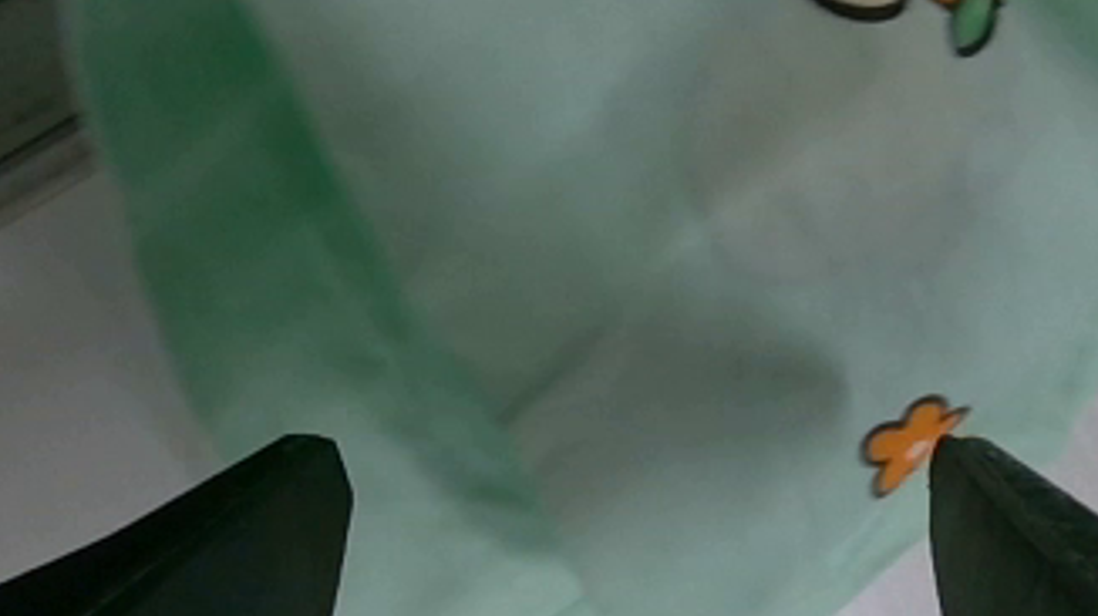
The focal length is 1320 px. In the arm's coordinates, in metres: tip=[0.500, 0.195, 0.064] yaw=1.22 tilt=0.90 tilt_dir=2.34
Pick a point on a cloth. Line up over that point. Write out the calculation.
Cloth: pixel (682, 79)
Where the gripper would land: (627, 461)
Error right in the picture ≈ 0.004 m
Error up in the picture ≈ 0.042 m
Picture right, in the arm's axes = (cos(yaw), sin(yaw)) = (cos(1.22), sin(1.22)) = (0.344, 0.939)
Picture up, in the arm's axes = (-sin(yaw), cos(yaw)) = (-0.939, 0.344)
Move = error right × picture right + error up × picture up = 0.004 × (0.344, 0.939) + 0.042 × (-0.939, 0.344) = (-0.038, 0.018) m
Goal = tip + move = (0.500, 0.195) + (-0.038, 0.018) = (0.462, 0.213) m
Distance to move = √((-0.038)² + 0.018²) = 0.042 m
Lined up already (within 0.02 m)? 0.042 ≥ 0.02, so no
